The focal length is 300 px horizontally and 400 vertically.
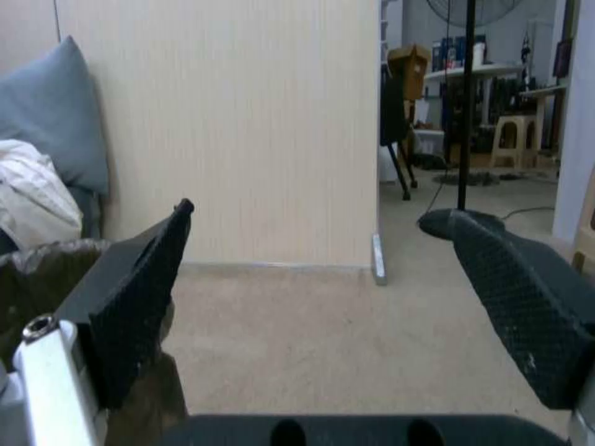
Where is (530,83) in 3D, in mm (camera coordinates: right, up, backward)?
(3339, 1518, -4326)

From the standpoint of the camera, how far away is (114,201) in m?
1.28

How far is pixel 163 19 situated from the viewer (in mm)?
1132

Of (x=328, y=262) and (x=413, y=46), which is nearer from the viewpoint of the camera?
(x=328, y=262)

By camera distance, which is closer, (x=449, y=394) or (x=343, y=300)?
(x=449, y=394)

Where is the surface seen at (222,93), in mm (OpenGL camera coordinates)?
(-295, 372, -1150)

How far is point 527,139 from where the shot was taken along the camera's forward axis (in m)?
3.08

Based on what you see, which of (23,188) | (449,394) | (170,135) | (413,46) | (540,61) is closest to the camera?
(449,394)

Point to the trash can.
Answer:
[31, 273]

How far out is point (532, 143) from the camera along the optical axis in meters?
3.06

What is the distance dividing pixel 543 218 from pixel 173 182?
6.269 feet

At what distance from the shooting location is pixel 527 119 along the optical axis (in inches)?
112.87

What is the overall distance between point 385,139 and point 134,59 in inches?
57.42

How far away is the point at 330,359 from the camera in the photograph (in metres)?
0.76

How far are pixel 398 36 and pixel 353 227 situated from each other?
4.17m

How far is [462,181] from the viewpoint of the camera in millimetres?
1496

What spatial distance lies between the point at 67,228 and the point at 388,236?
1329 mm

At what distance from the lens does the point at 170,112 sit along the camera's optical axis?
118.8 centimetres
